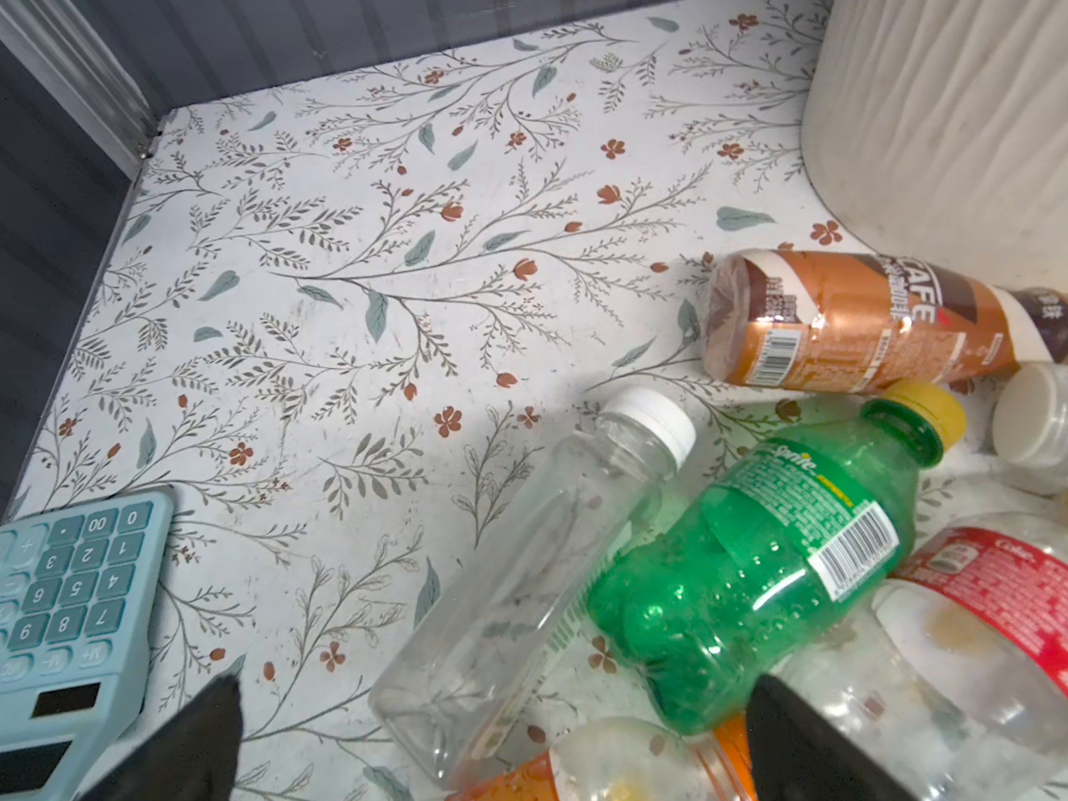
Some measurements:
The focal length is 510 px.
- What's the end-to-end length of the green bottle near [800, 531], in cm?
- ~15.4 cm
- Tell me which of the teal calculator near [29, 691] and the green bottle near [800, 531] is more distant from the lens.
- the teal calculator
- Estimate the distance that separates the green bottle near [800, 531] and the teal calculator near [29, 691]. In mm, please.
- ~341 mm
